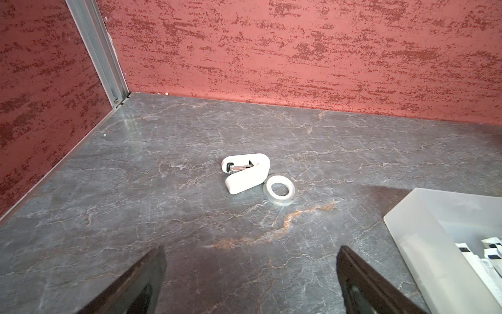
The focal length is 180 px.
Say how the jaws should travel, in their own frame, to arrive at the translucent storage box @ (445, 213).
right 24.6 cm, down 7.1 cm, forward 10.3 cm

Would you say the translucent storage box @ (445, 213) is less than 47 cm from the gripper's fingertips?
yep

